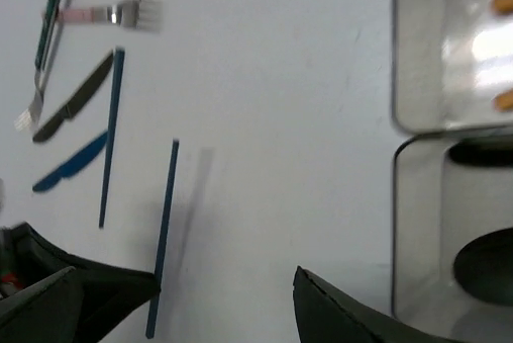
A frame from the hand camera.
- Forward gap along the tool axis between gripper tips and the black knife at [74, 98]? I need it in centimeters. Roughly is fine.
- Roughly 31 centimeters
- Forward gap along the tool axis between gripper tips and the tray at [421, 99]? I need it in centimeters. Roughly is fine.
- Roughly 10 centimeters
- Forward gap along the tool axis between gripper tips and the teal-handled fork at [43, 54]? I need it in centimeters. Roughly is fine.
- Roughly 36 centimeters
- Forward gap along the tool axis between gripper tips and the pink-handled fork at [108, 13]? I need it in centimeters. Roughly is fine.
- Roughly 31 centimeters
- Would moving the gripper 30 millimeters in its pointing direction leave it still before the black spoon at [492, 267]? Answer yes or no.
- No
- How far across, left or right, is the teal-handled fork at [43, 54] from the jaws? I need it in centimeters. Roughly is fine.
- 18 centimeters to the left
